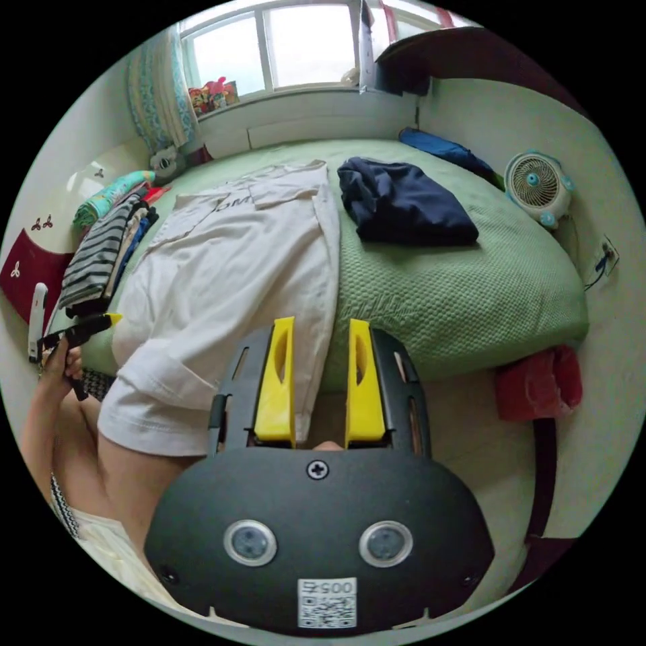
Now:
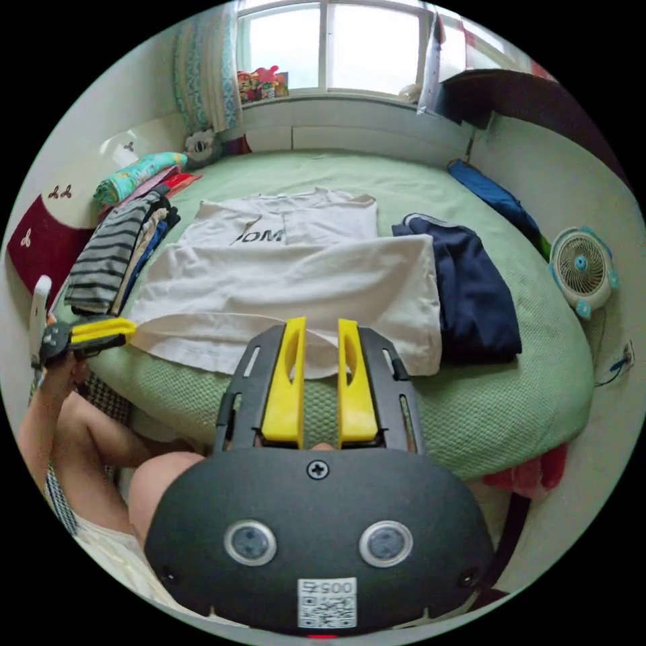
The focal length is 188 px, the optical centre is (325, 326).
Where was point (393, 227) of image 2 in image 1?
[339, 170]
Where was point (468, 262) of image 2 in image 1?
[409, 181]
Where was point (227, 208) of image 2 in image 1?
[200, 195]
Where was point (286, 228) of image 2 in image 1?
[252, 193]
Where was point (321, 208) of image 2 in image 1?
[280, 177]
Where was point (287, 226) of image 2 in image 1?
[252, 191]
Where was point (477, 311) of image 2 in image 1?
[420, 205]
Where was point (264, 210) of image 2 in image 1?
[231, 190]
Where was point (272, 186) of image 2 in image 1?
[236, 175]
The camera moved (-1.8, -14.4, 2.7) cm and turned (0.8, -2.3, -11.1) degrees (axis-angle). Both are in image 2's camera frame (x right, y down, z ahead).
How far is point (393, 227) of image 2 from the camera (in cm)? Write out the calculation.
Same point in image 1: (339, 170)
Lens distortion: too large to triangulate
Depth ≈ 30.1 cm
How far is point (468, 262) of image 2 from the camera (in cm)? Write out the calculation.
Same point in image 1: (409, 181)
Lens distortion: too large to triangulate
Depth ≈ 27.4 cm
